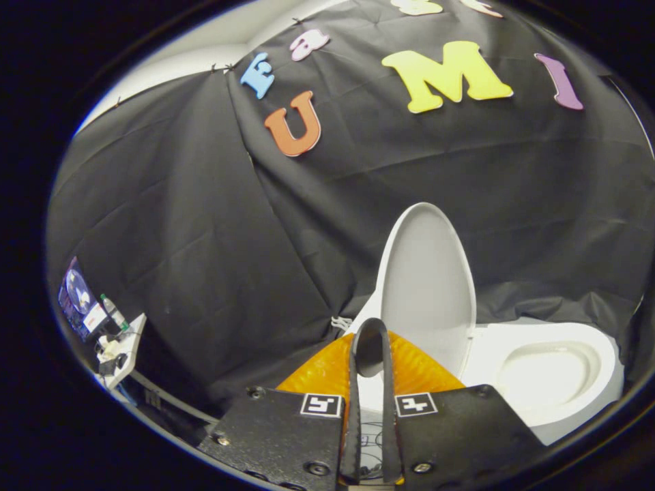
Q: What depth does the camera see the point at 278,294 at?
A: 121.4 cm.
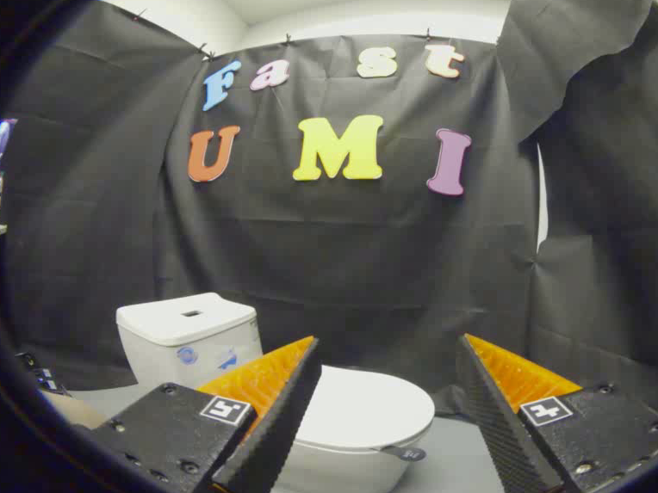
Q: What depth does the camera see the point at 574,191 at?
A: 59.0 cm.
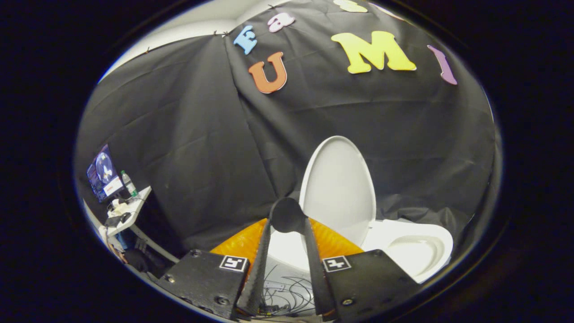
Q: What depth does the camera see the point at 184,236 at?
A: 80.1 cm.
